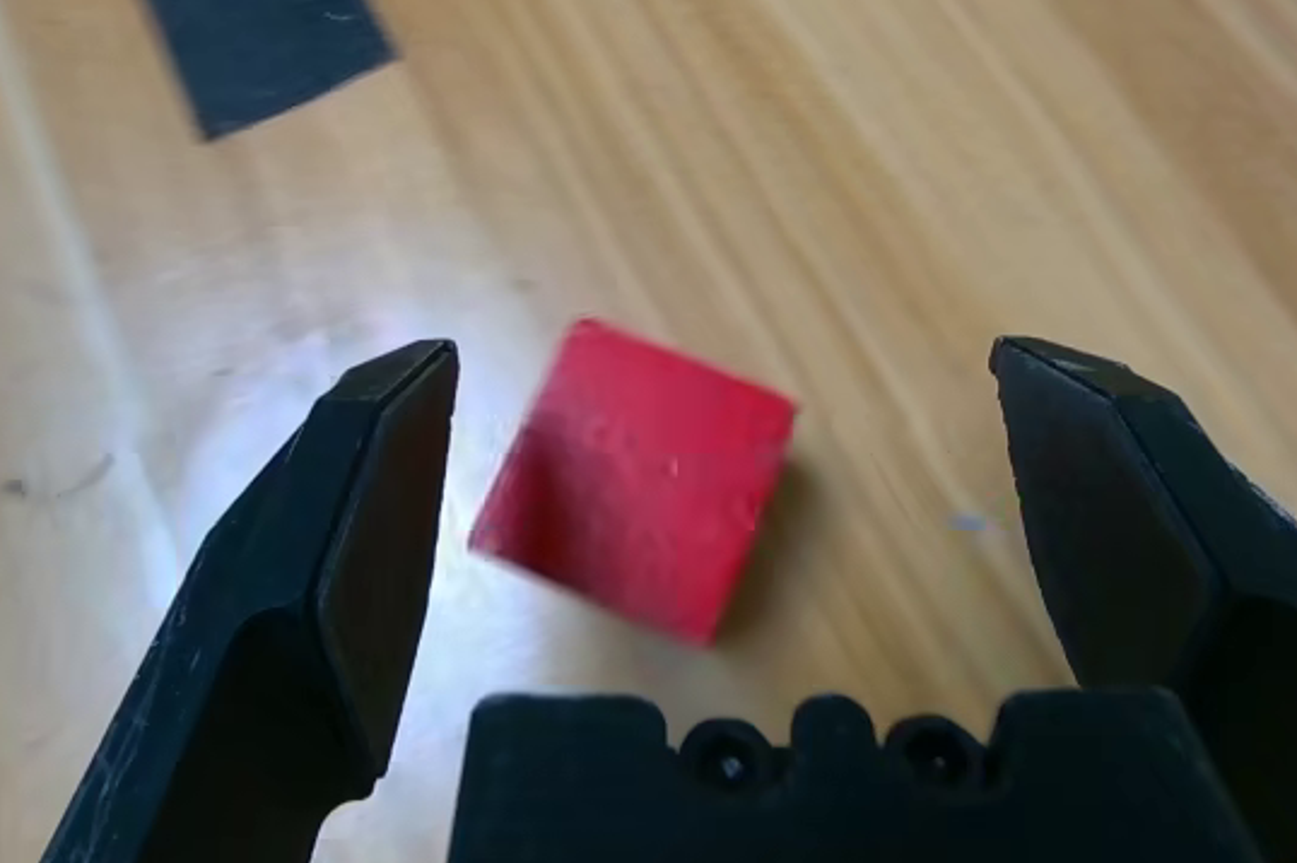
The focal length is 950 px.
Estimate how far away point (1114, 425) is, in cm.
9.4
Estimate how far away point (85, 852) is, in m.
0.061
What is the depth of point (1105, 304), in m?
0.191
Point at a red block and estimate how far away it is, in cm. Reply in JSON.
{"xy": [635, 476], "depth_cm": 14.1}
